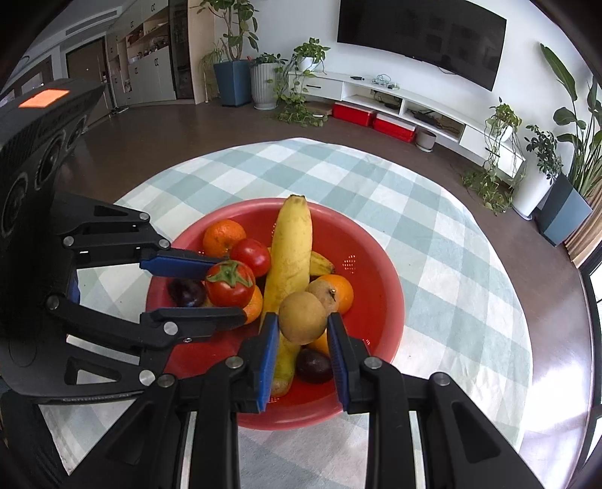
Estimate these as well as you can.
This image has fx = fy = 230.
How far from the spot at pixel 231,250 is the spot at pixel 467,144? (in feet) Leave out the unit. 5.9
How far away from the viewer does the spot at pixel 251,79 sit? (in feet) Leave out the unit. 5.4
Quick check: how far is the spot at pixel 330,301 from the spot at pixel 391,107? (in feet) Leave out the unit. 6.6
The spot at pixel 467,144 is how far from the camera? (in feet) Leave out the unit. 3.9
